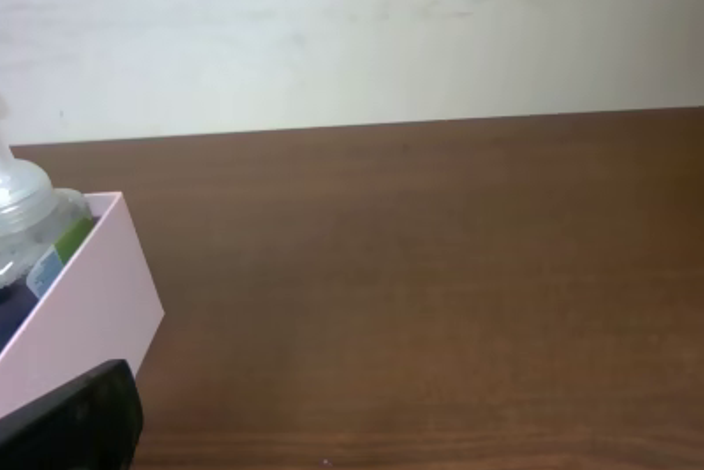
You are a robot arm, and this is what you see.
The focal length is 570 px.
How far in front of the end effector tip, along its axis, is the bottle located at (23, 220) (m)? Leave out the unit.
0.157
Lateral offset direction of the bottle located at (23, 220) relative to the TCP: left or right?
left
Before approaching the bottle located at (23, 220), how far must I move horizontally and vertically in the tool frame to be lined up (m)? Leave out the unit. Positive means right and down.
-0.180, 0.054
